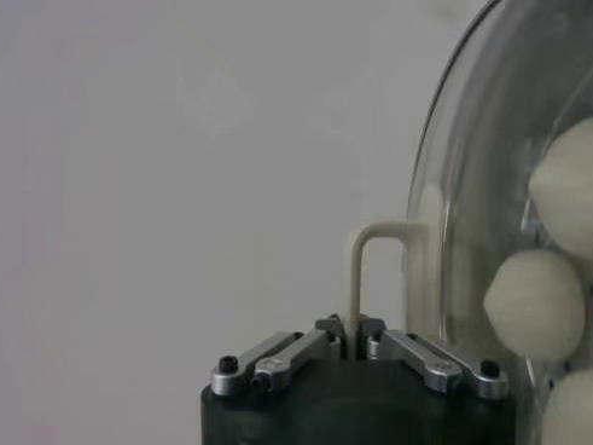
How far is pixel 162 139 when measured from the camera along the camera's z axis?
52.9 cm

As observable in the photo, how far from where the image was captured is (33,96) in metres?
0.54

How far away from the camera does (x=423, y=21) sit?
1.701 ft

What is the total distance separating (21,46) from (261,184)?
35.9cm

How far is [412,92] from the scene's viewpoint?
512mm

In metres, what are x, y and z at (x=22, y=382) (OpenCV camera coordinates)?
(-0.336, 0.197, 0.517)

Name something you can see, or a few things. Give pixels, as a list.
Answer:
- glass (458, 229)

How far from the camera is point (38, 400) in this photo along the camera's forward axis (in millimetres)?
515

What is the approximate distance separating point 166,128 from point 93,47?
0.473ft

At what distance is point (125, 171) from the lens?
1.738ft

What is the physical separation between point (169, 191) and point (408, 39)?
37.2 cm

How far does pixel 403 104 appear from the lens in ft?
1.68

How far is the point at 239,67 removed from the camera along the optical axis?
0.53m

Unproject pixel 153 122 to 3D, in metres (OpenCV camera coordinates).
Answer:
(-0.182, -0.128, 0.531)

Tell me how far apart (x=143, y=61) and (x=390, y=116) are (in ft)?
1.09
